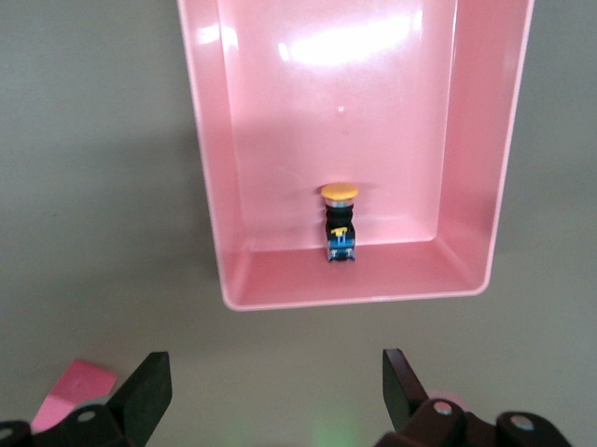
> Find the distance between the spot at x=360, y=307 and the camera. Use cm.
45.5 centimeters
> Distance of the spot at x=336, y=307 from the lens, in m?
0.454 meters
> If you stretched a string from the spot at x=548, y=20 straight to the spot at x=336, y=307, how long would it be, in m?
0.370 meters
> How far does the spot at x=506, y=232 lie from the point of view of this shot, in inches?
16.5 inches
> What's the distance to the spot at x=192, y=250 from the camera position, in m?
0.418 meters
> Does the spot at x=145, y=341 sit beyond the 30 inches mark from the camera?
no
